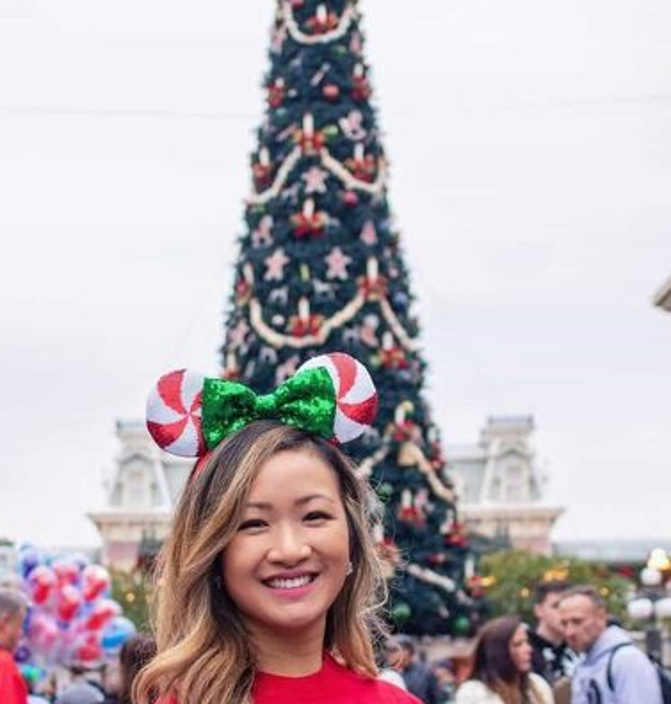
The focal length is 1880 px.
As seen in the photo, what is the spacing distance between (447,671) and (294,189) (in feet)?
30.5

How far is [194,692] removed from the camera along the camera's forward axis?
3171mm

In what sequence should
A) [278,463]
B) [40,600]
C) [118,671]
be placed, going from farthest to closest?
[40,600]
[118,671]
[278,463]

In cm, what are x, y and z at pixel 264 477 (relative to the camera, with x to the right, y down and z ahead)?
(-13, 22, 332)

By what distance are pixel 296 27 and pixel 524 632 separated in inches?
860

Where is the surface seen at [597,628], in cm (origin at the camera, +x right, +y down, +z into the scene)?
(121, 128, 874)

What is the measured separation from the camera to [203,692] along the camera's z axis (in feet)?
10.4

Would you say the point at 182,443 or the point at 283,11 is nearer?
the point at 182,443

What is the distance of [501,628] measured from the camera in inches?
374

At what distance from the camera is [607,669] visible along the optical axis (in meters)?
8.61

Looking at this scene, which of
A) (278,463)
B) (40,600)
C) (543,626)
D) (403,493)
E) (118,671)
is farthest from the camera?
(403,493)

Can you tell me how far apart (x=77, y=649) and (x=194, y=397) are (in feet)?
44.1

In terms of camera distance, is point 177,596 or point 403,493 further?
point 403,493

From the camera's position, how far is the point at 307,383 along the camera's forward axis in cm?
348

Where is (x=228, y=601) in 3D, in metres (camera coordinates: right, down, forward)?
(-0.19, 0.45, 3.36)

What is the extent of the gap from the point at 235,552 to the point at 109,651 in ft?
28.6

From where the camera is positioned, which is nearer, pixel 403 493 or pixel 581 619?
pixel 581 619

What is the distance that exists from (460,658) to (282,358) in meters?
15.6

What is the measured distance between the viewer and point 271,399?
3.52 m

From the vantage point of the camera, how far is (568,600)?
879 centimetres

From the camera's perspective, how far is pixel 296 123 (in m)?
30.0

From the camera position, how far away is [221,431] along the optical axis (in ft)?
11.5

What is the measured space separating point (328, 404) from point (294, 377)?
0.26ft
